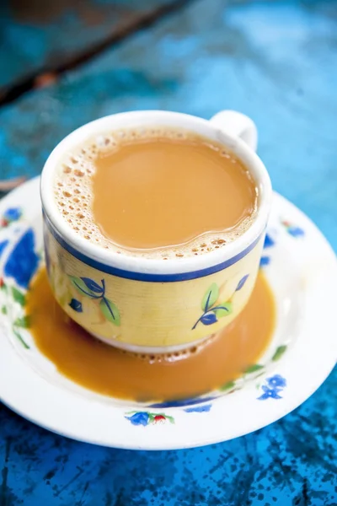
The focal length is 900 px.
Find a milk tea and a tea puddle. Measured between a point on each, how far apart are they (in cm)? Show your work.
Milk tea: pixel (156, 192), depth ≈ 35.1 cm
Tea puddle: pixel (141, 371), depth ≈ 34.9 cm
Difference across the image ≈ 6.9 cm
Depth difference = 35.1 - 34.9 = 0.2 cm
Distance = √(difference across the image² + depth difference²) = √(6.9² + 0.2²) = 6.9 cm
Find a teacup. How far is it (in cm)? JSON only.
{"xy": [155, 282], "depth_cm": 31.3}
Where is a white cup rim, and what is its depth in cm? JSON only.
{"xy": [157, 262], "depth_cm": 31.0}
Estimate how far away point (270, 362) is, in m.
0.348
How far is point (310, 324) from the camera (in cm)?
35.5
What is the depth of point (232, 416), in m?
0.319
